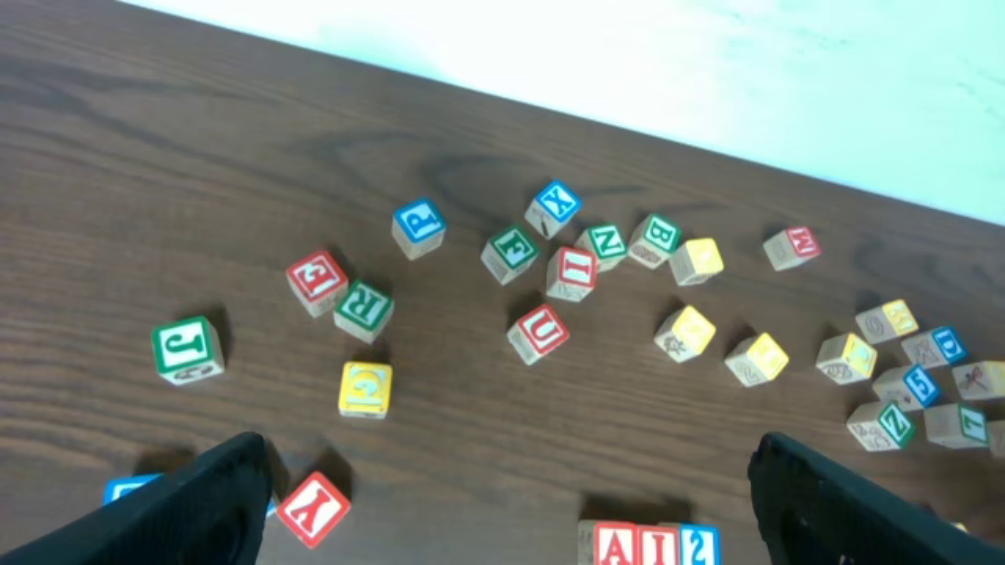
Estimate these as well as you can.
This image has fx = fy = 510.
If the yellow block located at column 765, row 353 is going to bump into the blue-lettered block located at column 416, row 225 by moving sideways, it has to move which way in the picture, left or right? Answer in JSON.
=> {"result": "left"}
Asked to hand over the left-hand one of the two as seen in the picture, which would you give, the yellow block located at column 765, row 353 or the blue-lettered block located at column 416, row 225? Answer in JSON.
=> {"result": "the blue-lettered block"}
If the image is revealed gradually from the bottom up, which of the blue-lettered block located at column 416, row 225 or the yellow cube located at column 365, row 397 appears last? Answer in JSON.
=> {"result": "the blue-lettered block"}
